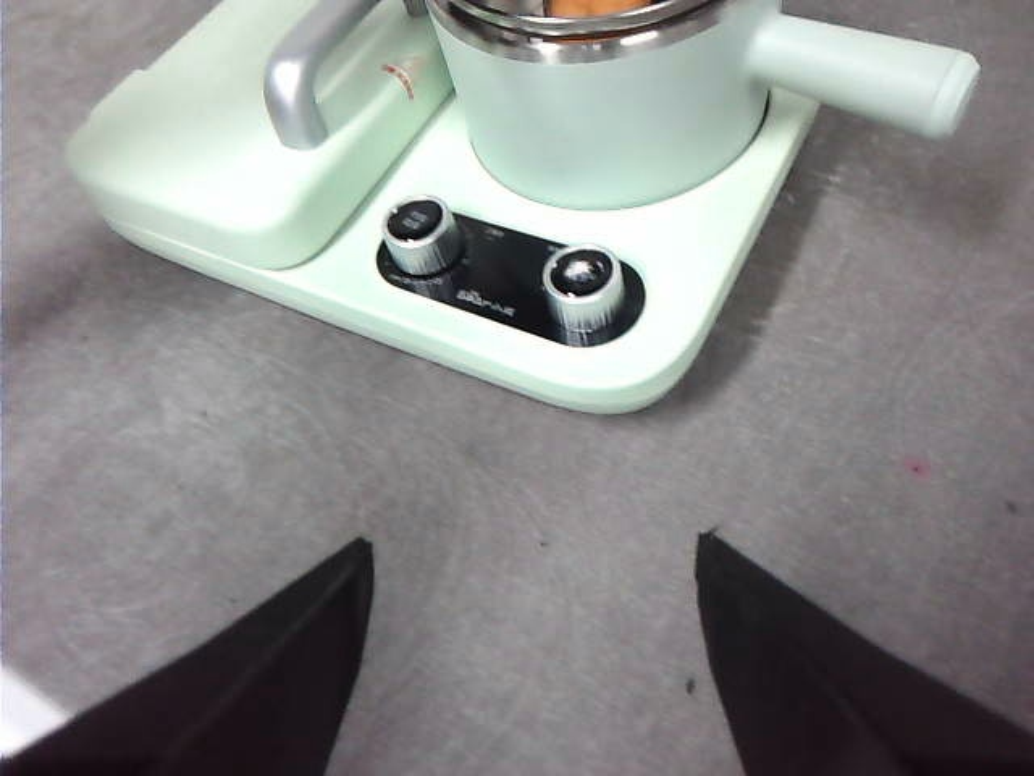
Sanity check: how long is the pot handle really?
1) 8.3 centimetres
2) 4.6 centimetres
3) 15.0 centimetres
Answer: 1
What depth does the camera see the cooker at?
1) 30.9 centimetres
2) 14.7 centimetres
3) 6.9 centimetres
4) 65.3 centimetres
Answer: 1
